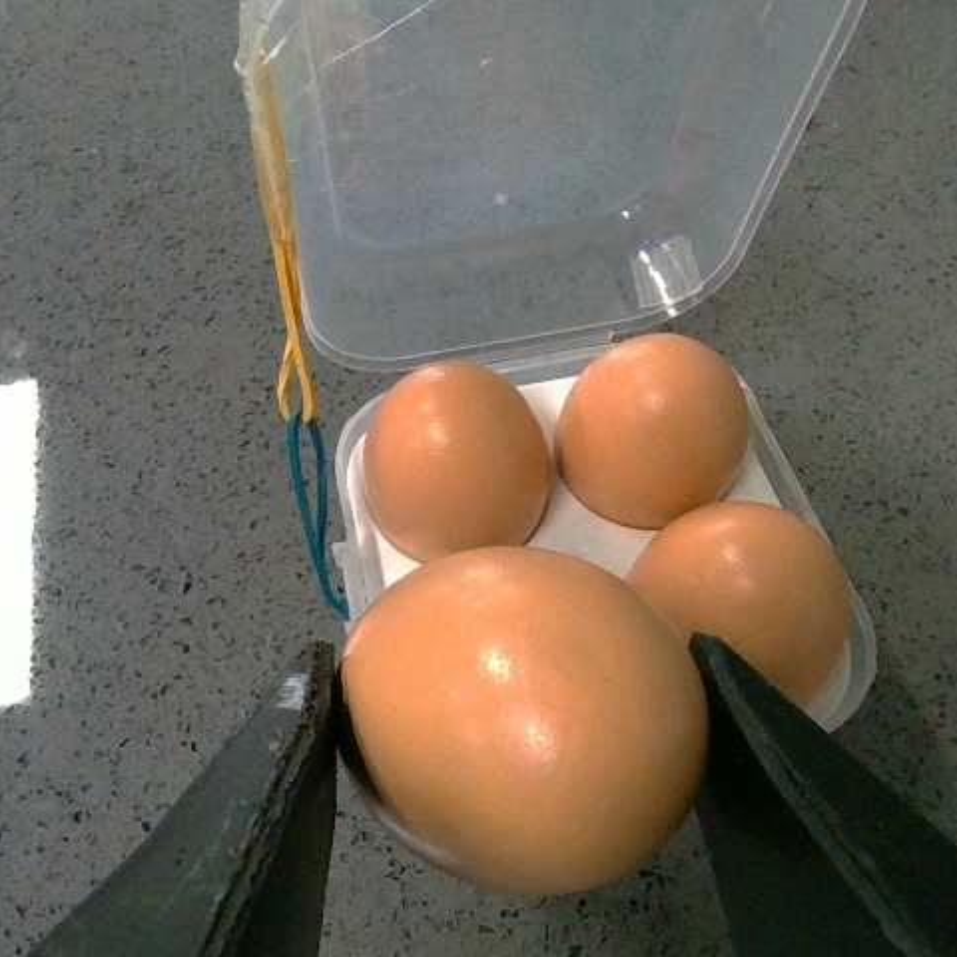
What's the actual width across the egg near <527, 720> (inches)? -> 1.6 in.
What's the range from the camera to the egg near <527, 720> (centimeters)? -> 8.1 cm.
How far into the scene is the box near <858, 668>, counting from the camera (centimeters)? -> 15.0 cm.
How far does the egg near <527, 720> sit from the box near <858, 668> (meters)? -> 0.100 m.
